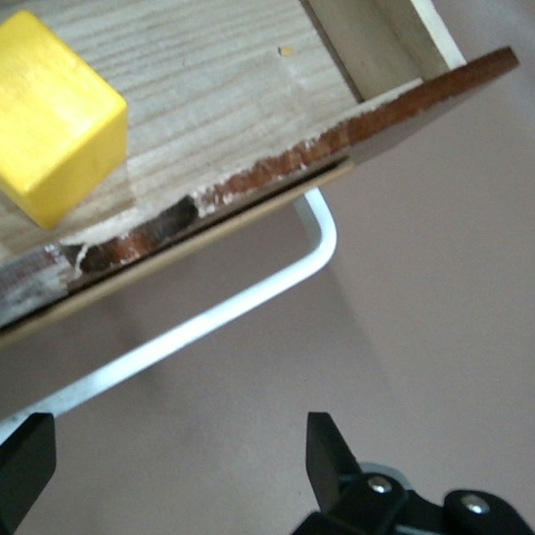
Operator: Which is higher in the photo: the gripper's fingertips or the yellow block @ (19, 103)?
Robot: The yellow block @ (19, 103) is higher in the photo.
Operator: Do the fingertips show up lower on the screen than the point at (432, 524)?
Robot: No.
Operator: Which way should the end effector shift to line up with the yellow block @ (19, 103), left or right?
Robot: Looks like left.
